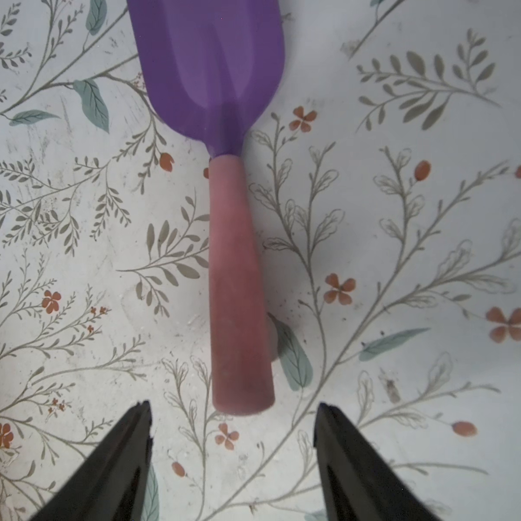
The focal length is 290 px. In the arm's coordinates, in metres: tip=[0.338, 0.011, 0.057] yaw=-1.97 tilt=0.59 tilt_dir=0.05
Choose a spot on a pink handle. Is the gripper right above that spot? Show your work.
Pink handle: pixel (242, 361)
Going straight down, the gripper lands at: (251, 400)
Error right in the picture ≈ -0.005 m
Error up in the picture ≈ 0.013 m
Picture right, in the arm's axes = (cos(yaw), sin(yaw)) = (cos(-1.97), sin(-1.97)) = (-0.389, -0.921)
Picture up, in the arm's axes = (-sin(yaw), cos(yaw)) = (0.921, -0.389)
Move = error right * picture right + error up * picture up = -0.005 * (-0.389, -0.921) + 0.013 * (0.921, -0.389) = (0.014, 0.000) m
New position = tip + move = (0.338, 0.011) + (0.014, 0.000) = (0.352, 0.011) m
Length of the move = sqrt(0.014^2 + 0.000^2) = 0.014 m
Lined up (within 0.02 m)? 0.014 < 0.02, so yes
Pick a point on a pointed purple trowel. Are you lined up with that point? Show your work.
Pointed purple trowel: pixel (210, 46)
Going straight down, the gripper lands at: (251, 400)
Error right in the picture ≈ -0.024 m
Error up in the picture ≈ 0.148 m
Picture right, in the arm's axes = (cos(yaw), sin(yaw)) = (cos(-1.97), sin(-1.97)) = (-0.389, -0.921)
Picture up, in the arm's axes = (-sin(yaw), cos(yaw)) = (0.921, -0.389)
Move = error right * picture right + error up * picture up = -0.024 * (-0.389, -0.921) + 0.148 * (0.921, -0.389) = (0.146, -0.035) m
New position = tip + move = (0.338, 0.011) + (0.146, -0.035) = (0.484, -0.024) m
Length of the move = sqrt(0.146^2 + (-0.035)^2) = 0.150 m
Lined up (within 0.02 m)? 0.150 >= 0.02, so no
